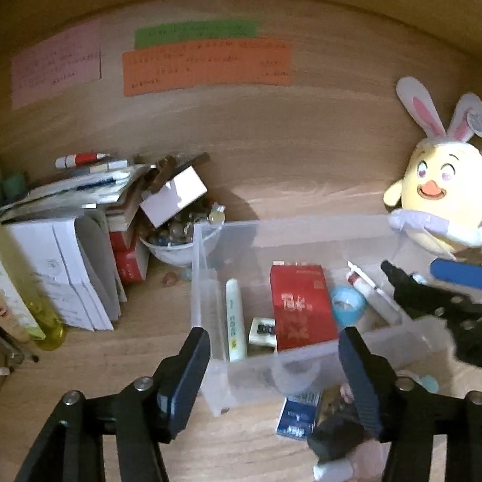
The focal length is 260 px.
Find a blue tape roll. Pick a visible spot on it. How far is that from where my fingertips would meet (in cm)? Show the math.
Where the fingertips would meet: pixel (274, 334), depth ≈ 13.1 cm
Blue tape roll: pixel (345, 306), depth ≈ 25.3 cm
Ahead = object depth − fingertip depth = 25.3 − 13.1 = 12.2 cm
Right of the fingertips ≈ 7.0 cm
Down from the fingertips ≈ 0.5 cm
Total distance = √(ahead² + right² + down²) = √(12.2² + 7.0² + 0.5²) = 14.1 cm
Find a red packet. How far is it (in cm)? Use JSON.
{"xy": [300, 306], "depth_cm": 24.2}
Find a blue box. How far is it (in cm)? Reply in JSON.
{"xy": [296, 412], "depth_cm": 18.2}
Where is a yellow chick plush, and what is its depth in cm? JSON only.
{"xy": [442, 207], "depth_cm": 30.0}
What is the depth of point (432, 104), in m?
0.292
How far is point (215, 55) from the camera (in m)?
0.233
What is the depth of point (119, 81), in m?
0.216
